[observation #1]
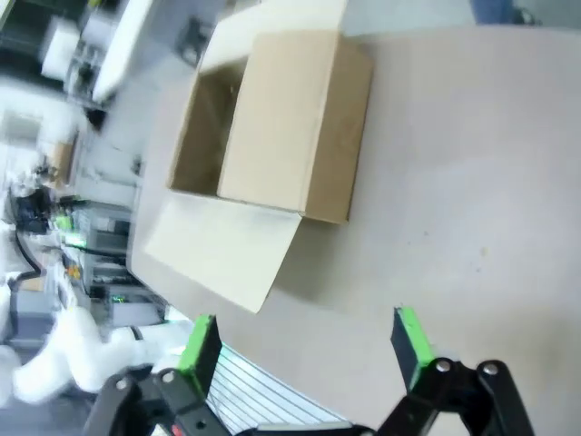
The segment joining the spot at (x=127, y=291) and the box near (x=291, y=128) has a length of 2122 millimetres.
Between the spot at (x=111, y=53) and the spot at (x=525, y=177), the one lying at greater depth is the spot at (x=111, y=53).
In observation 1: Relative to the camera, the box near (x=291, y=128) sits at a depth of 391 millimetres.
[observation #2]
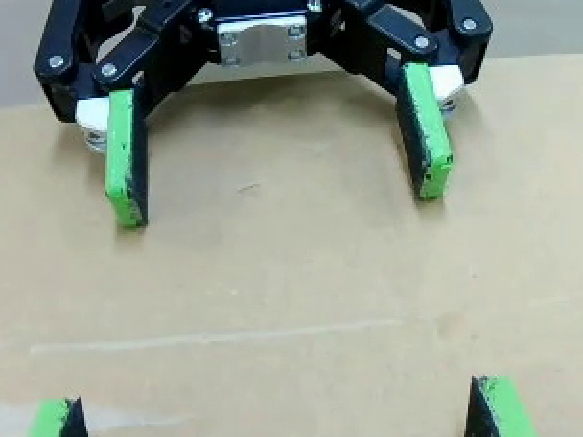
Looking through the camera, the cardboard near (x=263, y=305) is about 172 millimetres away.
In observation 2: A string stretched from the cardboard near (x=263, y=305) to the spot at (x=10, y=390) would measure 68 millimetres.
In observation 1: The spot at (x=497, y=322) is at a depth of 315 millimetres.
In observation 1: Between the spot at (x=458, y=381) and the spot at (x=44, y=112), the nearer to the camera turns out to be the spot at (x=458, y=381).
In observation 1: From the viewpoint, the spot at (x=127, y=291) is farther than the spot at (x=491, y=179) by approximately 1743 millimetres.
